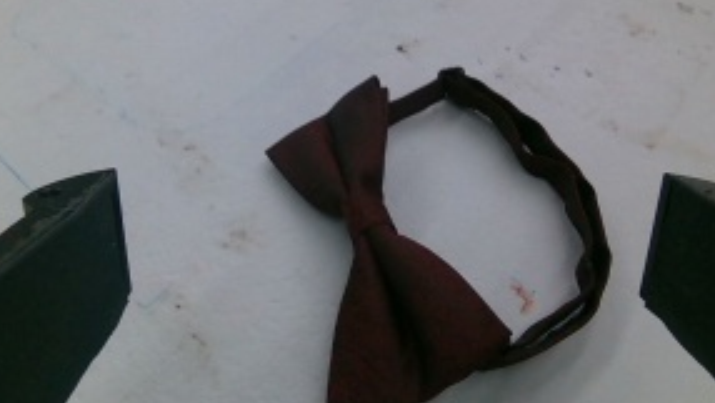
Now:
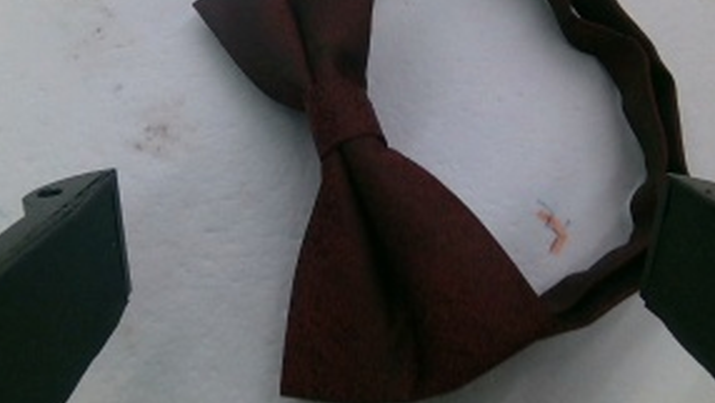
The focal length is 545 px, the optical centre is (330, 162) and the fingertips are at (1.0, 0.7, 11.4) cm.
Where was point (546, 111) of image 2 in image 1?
[512, 216]
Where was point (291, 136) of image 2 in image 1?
[333, 236]
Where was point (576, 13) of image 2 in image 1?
[527, 150]
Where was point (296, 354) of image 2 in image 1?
[337, 375]
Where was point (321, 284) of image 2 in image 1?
[354, 324]
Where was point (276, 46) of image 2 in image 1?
[322, 173]
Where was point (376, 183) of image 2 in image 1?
[389, 252]
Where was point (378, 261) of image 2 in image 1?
[393, 307]
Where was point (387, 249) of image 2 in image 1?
[398, 296]
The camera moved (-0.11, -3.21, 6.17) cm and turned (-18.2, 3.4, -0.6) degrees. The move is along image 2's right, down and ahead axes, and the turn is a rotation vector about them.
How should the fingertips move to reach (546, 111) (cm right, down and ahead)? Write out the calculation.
Match in image 1: (512, 216)
Lens distortion: small
Corrected for the turn = (512, 216) rotated by (18.2, -3.4, 0.6) degrees = (480, 43)
Shift in y = 43 - 111 = -68 px
Pixels from centre = 43 - 162 = -119 px
Depth = (focal length × move down - pixels from centre × move ahead) / shift = (545 × (-3.21) - (-119) × 6.17) / (-68) = (-1749.45 - (-734.23)) / (-68) = -1015.22 / (-68) = 14.9 cm
Right of the camera = (x - centre x) × depth / focal length = (546 - 330) × 14.9 / 545 = 5.9 cm
Down from the camera = (y - centre y) × depth / focal length = (111 - 162) × 14.9 / 545 = -1.4 cm
Offset = (right, down, depth) - fingertips = (5.9, -1.4, 14.9) - (1.0, 0.7, 11.4) = (4.9, -2.1, 3.5) cm
Would closing now pinch that exact spot? no
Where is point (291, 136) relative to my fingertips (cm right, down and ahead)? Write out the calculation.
Match in image 1: (333, 236)
Lens distortion: small
Corrected for the turn = (333, 236) rotated by (18.2, -3.4, 0.6) degrees = (300, 61)
Shift in y = 61 - 136 = -75 px
Pixels from centre = 61 - 162 = -101 px
Depth = (focal length × move down - pixels from centre × move ahead) / shift = (545 × (-3.21) - (-101) × 6.17) / (-75) = (-1749.45 - (-623.17)) / (-75) = -1126.28 / (-75) = 15.0 cm
Right of the camera = (x - centre x) × depth / focal length = (291 - 330) × 15.0 / 545 = -1.1 cm
Down from the camera = (y - centre y) × depth / focal length = (136 - 162) × 15.0 / 545 = -0.7 cm
Offset = (right, down, depth) - fingertips = (-1.1, -0.7, 15.0) - (1.0, 0.7, 11.4) = (-2.1, -1.4, 3.6) cm
Would closing now pinch that exact spot? no
